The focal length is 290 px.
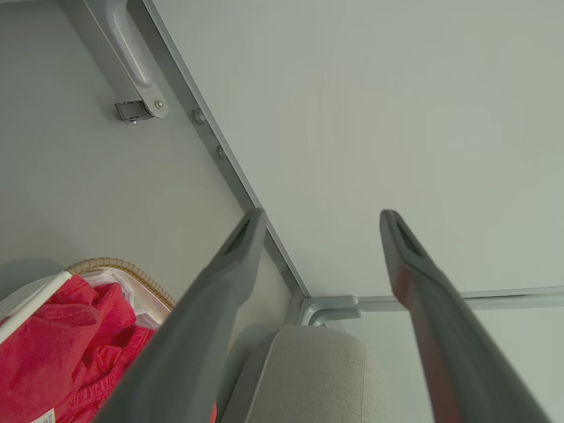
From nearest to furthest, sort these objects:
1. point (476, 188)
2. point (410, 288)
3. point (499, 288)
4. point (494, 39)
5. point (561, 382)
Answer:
point (410, 288) → point (494, 39) → point (476, 188) → point (499, 288) → point (561, 382)

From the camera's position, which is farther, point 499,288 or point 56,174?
point 499,288

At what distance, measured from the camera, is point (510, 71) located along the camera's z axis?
0.415 metres

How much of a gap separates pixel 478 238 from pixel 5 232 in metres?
0.861

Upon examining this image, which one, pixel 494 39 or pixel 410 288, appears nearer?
pixel 410 288

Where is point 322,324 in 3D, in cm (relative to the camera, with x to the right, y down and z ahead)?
(15.3, 41.4, 105.1)

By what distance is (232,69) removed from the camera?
1.872 feet

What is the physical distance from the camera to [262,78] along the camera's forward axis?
56.3 centimetres

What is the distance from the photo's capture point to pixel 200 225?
68.8 cm

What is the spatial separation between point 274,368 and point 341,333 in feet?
0.541

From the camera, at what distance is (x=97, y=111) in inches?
20.22

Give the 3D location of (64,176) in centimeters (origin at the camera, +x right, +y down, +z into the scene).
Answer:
(-32.7, -5.3, 45.8)

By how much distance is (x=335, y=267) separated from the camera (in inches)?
33.28

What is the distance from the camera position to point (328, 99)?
54.9cm

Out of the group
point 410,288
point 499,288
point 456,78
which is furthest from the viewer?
point 499,288

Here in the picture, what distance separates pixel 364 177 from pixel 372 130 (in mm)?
113

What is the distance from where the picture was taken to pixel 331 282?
892 millimetres

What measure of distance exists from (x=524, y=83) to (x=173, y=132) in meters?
0.686

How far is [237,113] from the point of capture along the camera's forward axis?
62.8cm

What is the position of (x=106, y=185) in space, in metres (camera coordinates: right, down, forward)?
(-0.296, -0.044, 0.512)

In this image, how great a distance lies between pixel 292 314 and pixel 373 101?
74.7 centimetres

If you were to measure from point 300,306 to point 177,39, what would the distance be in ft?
2.844
